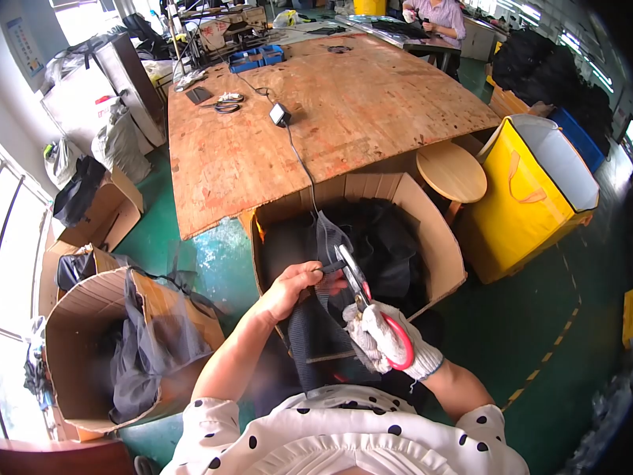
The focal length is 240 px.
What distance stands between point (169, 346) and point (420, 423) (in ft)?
1.73

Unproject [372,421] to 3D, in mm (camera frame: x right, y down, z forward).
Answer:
(76, 230, 237)

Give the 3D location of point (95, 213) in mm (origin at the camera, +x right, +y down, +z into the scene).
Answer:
(-1730, -203, 1332)

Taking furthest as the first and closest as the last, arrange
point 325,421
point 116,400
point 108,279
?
1. point 108,279
2. point 116,400
3. point 325,421

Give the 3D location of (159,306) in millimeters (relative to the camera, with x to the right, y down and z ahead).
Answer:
(-469, 209, 600)

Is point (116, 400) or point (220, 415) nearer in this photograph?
point (220, 415)

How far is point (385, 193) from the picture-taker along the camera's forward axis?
831 mm

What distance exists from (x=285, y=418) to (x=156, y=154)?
2.29 metres

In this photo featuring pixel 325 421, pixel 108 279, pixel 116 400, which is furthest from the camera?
pixel 108 279

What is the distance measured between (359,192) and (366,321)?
59.3 cm

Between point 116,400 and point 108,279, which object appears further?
point 108,279

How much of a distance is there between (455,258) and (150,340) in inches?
32.82

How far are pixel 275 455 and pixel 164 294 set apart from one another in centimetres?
66.7

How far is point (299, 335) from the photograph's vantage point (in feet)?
1.15

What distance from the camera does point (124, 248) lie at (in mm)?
1359

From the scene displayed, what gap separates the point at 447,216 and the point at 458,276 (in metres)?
0.27

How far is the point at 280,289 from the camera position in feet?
1.08

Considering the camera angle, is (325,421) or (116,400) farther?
(116,400)

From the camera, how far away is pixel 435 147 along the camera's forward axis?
789 mm

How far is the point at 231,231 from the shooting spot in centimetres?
135.2

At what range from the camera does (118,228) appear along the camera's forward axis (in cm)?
142.6

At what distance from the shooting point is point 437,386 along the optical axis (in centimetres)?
28.5

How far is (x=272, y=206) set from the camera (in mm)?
752
